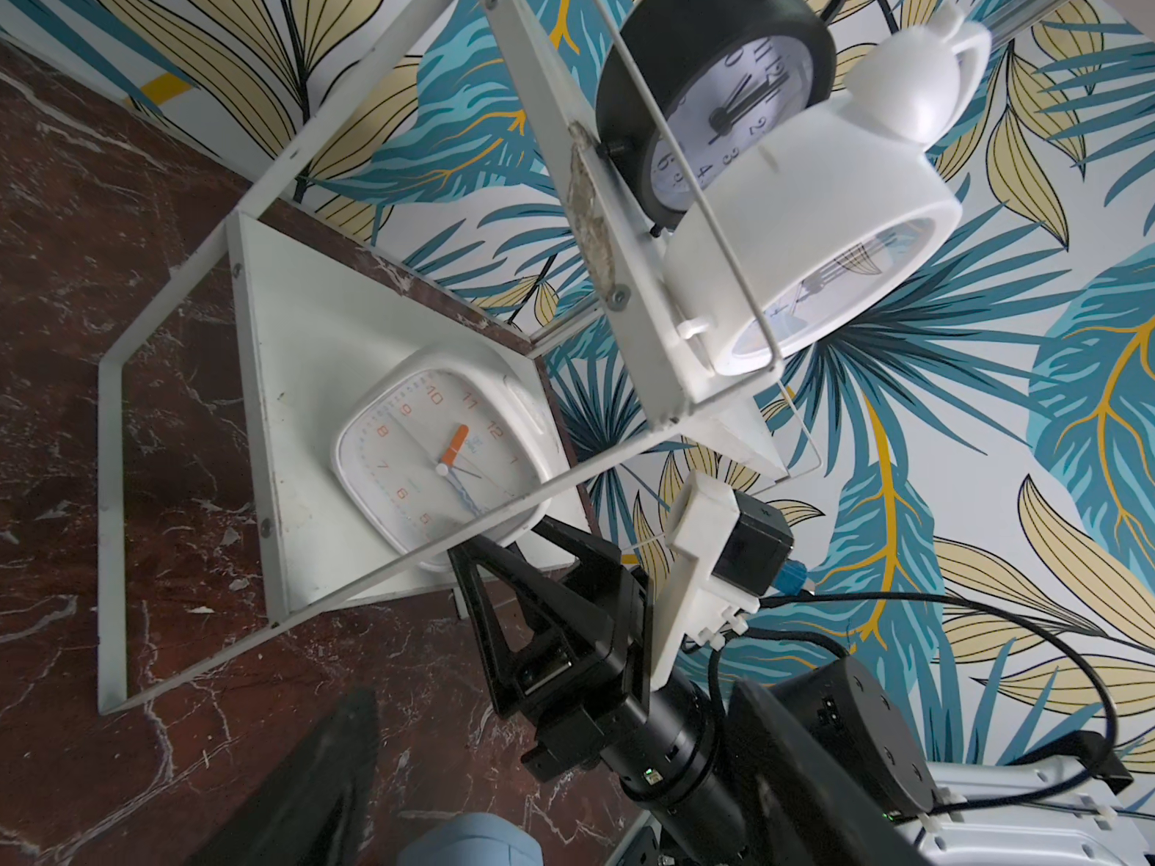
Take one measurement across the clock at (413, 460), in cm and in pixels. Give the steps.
Physical size: about 9.8 cm
Opposite edges: (352, 501), (525, 387)
Size in pixels = sqrt((525 - 352)^2 + (501 - 387)^2) = 207 px
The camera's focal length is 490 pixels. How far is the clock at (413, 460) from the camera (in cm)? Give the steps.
Distance = focal length * physical size / size in pixels = 490 * 9.8 / 207 = 23.2 cm
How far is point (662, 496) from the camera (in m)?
0.874
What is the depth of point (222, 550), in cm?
34.0
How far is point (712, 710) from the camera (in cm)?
25.2
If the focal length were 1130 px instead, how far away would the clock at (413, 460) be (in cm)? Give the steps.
Distance = focal length * physical size / size in pixels = 1130 * 9.8 / 207 = 53.5 cm
